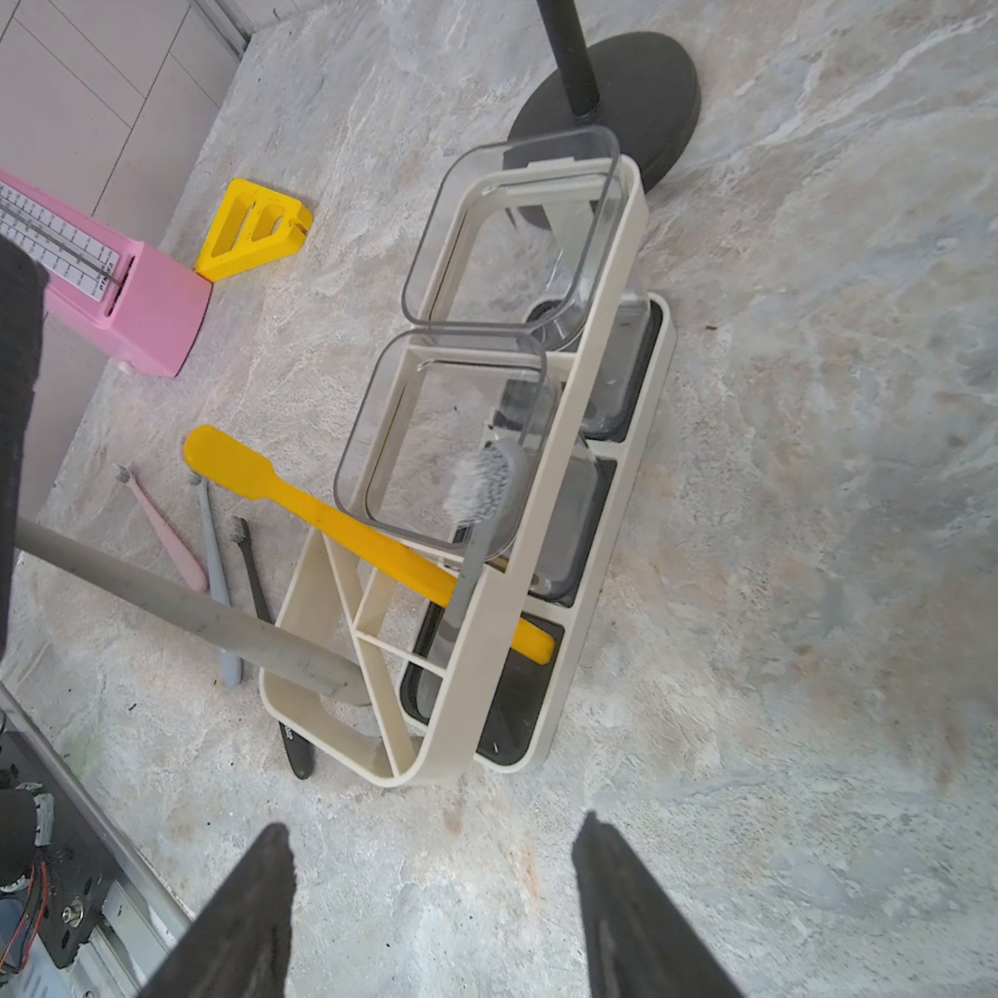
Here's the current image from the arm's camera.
(1) How far is the black round-based stand at x=624, y=85 in front of your fingers, counting only the direction they point, in inches?
Solution: About 13.5 inches
(2) How far are you from the pink toothbrush at x=180, y=555? Measure from the fingertips. Report lengths in inches.
Solution: About 16.2 inches
(3) how far left right up down to get on the long yellow plastic toothbrush at x=214, y=452
Report lengths in inches.
Solution: 2.4 inches to the left, 1.5 inches up
(4) Say the depth of the long yellow plastic toothbrush at x=214, y=452. Report lengths in inches.
Solution: About 6.0 inches
